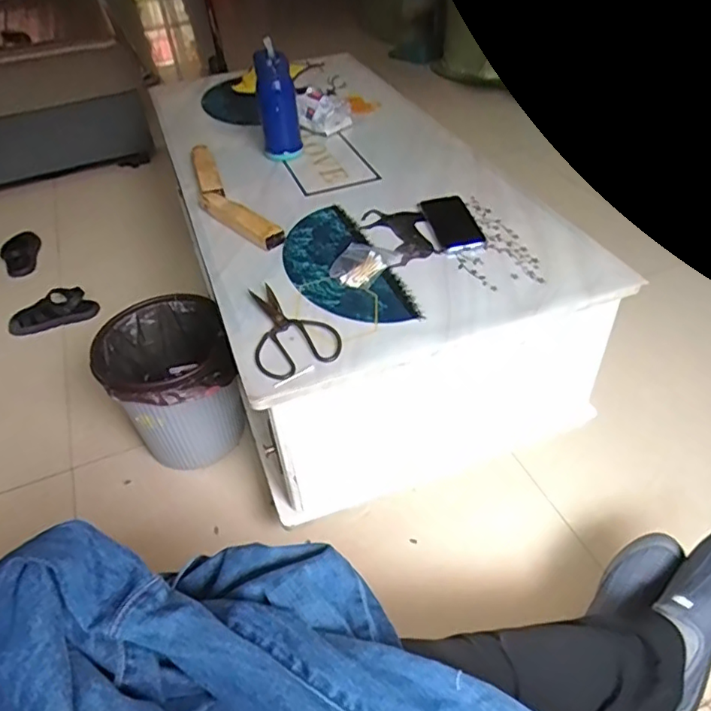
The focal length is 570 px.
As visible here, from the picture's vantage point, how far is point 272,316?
32.59 inches

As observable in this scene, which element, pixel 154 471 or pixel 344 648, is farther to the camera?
pixel 154 471

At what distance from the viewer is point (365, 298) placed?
2.814 feet

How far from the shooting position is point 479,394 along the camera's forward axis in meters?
0.916

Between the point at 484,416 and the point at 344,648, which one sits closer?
the point at 344,648

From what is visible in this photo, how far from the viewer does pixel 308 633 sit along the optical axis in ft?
1.297

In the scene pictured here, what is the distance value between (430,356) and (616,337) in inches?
26.83

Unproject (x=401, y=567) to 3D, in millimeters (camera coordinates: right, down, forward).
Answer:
(79, 364, 984)

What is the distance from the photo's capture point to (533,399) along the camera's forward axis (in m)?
0.986

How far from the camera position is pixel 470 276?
34.85 inches

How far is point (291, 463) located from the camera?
34.06 inches

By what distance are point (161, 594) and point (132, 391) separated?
0.587 metres

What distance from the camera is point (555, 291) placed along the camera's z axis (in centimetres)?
84.6

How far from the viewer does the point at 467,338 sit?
802 mm

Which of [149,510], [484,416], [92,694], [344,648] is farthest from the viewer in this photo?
[149,510]

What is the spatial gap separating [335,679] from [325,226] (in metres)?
0.784

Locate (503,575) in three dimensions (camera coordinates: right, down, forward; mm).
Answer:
(251, 374, 974)

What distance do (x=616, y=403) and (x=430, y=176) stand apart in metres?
0.590

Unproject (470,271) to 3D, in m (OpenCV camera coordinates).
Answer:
(0.179, -0.131, 0.896)

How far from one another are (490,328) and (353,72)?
45.29 inches

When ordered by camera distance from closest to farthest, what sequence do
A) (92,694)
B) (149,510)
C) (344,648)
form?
(92,694) → (344,648) → (149,510)

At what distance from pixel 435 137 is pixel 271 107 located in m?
0.364

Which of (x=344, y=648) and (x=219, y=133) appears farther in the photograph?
(x=219, y=133)
